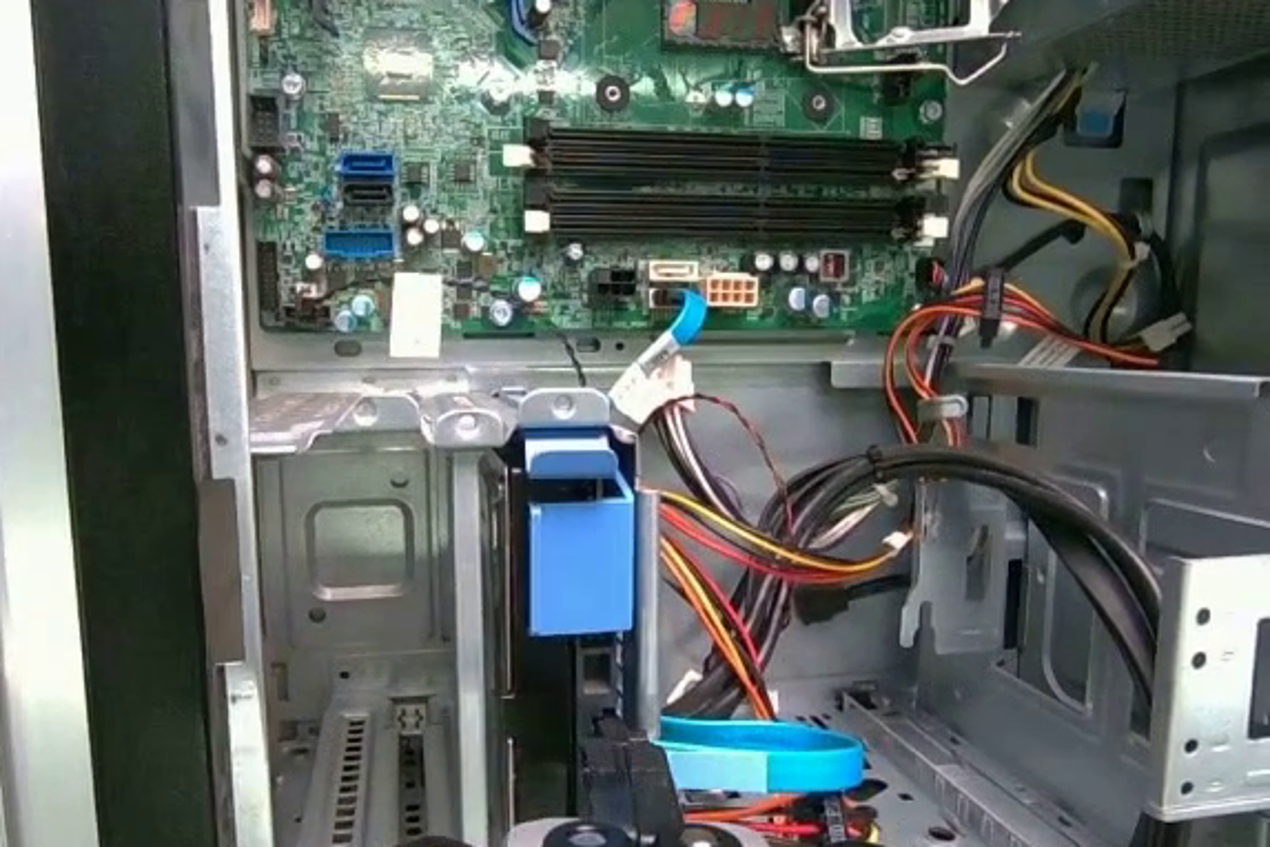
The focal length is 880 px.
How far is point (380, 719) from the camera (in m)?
0.304
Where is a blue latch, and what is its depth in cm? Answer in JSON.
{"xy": [584, 497], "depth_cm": 16.9}
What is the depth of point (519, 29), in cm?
28.8
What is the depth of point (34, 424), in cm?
13.3
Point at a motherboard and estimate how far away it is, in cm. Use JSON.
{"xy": [544, 105], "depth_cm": 29.3}
